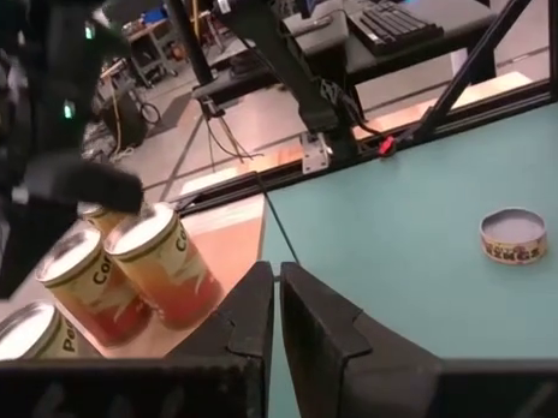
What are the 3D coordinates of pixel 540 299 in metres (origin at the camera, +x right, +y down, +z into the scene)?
(0.262, 0.092, 0.417)

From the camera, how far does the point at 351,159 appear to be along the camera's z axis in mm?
750

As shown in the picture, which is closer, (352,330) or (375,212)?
(352,330)

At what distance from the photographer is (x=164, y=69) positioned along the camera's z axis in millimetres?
5346

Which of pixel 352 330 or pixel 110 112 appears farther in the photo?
pixel 110 112

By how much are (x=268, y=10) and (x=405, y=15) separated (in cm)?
78.9

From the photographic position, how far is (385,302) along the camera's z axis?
482 mm

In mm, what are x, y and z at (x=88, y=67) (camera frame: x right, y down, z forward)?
(-133, -99, 259)

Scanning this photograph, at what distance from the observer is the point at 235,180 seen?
0.849 meters

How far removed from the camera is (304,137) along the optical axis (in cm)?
89.2

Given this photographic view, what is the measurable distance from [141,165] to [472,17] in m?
3.372

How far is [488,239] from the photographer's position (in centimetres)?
46.1

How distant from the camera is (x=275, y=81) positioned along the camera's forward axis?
3.553 ft

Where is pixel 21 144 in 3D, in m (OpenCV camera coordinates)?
(-0.164, -0.041, 0.231)

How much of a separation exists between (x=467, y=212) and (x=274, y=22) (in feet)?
1.175

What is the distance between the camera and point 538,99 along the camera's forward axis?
68.7 centimetres

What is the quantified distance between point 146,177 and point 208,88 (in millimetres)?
2550

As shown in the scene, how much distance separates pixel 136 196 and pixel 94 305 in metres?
0.159

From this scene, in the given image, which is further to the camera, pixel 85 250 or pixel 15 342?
pixel 85 250

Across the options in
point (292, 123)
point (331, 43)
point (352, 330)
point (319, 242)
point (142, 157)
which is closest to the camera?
point (352, 330)

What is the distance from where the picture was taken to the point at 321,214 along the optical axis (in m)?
0.669

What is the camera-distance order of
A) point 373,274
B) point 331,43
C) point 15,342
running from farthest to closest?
point 331,43 > point 373,274 > point 15,342

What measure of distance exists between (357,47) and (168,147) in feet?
10.263
